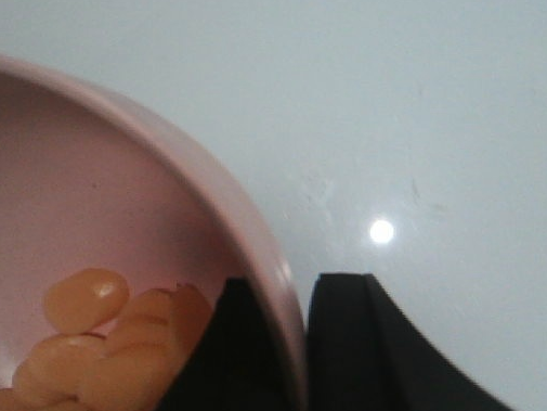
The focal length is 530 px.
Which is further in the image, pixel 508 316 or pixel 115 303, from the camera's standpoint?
pixel 508 316

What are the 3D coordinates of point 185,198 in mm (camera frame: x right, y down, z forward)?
(-25, -2, 151)

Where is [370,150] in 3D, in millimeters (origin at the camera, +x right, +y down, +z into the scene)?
(77, -44, 419)

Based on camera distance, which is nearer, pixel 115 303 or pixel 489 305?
pixel 115 303

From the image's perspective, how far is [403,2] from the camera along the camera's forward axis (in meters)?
0.514

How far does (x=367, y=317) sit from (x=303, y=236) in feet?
0.928

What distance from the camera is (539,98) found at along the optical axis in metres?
0.431

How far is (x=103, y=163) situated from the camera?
149mm

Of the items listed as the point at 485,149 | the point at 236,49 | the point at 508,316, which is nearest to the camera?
the point at 508,316

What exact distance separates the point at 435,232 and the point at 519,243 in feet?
0.180

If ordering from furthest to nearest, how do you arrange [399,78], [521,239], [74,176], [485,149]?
1. [399,78]
2. [485,149]
3. [521,239]
4. [74,176]

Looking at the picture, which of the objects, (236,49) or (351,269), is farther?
(236,49)

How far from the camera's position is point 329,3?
1.719 feet

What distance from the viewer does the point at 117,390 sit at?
0.149m

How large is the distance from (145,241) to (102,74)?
0.385 metres

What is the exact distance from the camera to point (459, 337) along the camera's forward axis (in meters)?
0.334

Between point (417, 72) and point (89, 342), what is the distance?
0.384 m

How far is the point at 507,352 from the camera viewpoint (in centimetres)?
32.6

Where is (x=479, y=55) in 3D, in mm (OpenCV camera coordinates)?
(183, -133, 464)

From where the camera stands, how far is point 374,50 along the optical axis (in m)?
0.482

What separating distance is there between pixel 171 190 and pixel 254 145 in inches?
11.29

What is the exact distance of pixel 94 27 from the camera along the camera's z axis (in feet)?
1.767

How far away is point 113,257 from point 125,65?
38.2 centimetres
